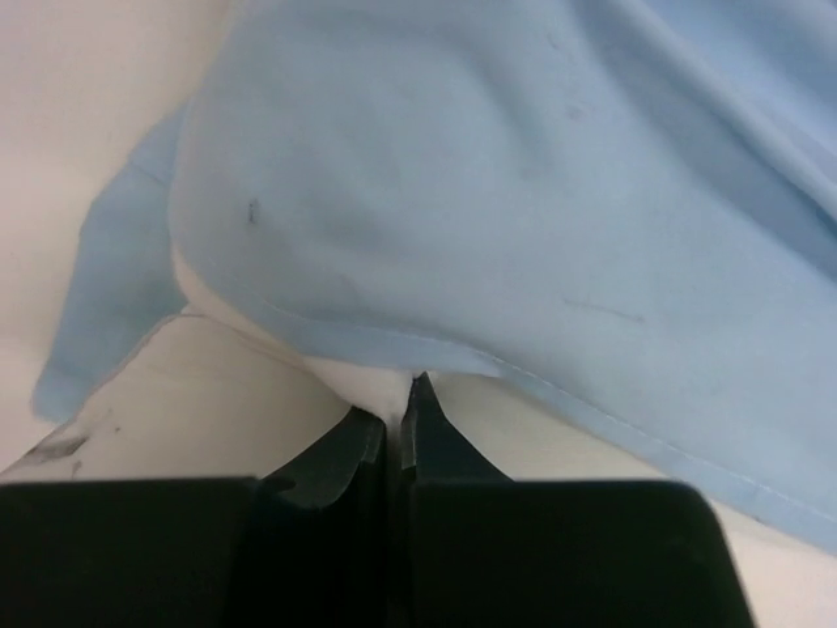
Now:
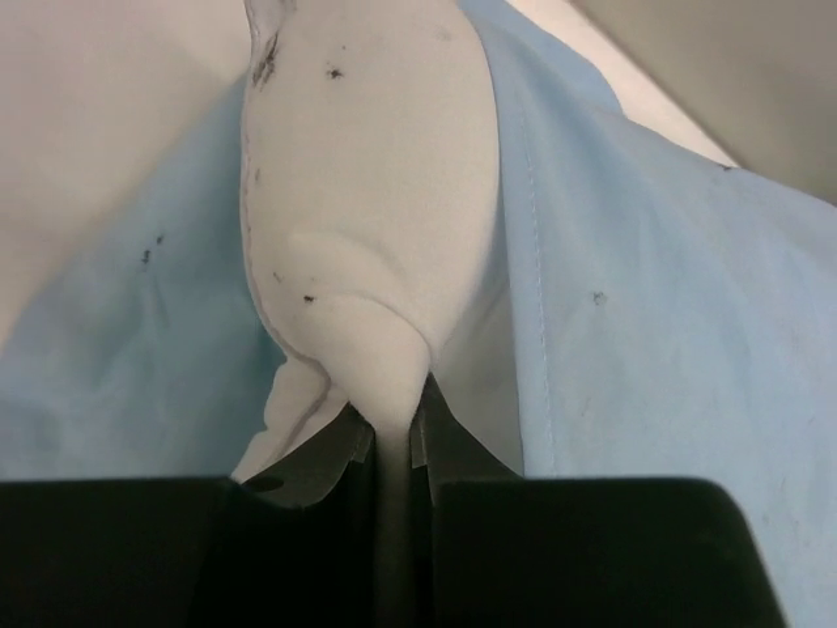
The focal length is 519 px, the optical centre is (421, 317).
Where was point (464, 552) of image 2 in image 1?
on the gripper
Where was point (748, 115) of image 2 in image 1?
out of view
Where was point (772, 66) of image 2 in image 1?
out of view
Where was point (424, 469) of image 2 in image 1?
on the gripper
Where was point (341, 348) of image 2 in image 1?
moved
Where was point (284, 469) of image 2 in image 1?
on the gripper
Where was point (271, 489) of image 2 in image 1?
on the gripper
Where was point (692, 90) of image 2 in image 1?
out of view
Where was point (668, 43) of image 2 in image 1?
out of view
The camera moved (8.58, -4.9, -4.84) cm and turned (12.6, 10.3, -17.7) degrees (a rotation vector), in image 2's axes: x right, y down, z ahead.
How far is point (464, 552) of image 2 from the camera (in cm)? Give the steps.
Match in image 1: it moves with the camera, so can't triangulate
Estimated depth ≈ 3.1 cm
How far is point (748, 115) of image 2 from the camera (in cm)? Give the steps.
Match in image 1: out of view, so can't triangulate
Estimated depth ≈ 36.5 cm
